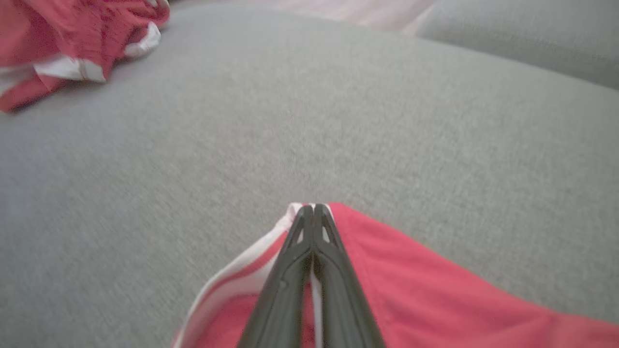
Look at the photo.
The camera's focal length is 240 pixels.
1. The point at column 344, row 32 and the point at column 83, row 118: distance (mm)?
~268 mm
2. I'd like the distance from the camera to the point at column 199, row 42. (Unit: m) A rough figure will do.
~0.27 m
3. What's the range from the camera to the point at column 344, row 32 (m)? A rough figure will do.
~0.26 m
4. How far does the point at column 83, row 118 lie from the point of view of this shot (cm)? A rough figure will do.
~20 cm
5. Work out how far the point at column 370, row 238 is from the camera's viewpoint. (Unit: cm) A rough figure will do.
~11 cm
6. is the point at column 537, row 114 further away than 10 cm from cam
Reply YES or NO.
YES
